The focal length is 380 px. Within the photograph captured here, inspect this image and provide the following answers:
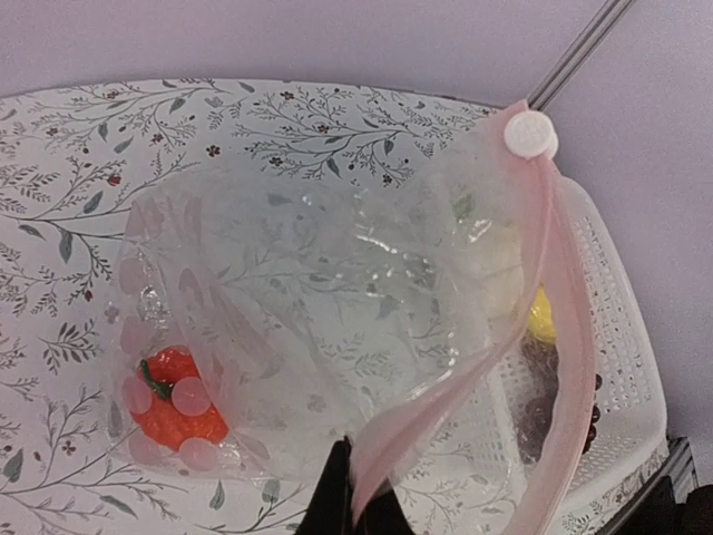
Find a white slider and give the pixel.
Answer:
(529,134)

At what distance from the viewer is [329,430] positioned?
0.998ft

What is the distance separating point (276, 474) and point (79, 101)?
0.482 meters

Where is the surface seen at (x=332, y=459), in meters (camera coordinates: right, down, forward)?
(-0.005, 0.046, 0.081)

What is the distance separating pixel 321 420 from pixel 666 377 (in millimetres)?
614

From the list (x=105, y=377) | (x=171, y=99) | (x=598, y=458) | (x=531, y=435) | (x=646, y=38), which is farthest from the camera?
(x=646, y=38)

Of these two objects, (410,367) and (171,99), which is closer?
(410,367)

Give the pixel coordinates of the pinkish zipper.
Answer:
(574, 337)

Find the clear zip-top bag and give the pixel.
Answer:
(323, 279)

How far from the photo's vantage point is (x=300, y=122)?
0.461 metres

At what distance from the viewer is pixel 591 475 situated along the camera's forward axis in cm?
26.2

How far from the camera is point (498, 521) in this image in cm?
30.8

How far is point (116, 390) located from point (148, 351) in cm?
4.5

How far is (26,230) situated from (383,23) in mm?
513

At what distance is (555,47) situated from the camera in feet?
1.863

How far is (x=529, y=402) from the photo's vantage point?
0.373 meters

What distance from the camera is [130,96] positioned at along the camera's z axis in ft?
1.296

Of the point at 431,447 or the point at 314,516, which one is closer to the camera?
the point at 314,516

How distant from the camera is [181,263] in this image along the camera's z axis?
1.064 ft

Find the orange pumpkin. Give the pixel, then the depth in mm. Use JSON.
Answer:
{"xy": [167, 396], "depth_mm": 244}

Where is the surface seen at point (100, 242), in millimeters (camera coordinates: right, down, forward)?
(-242, -19, 309)
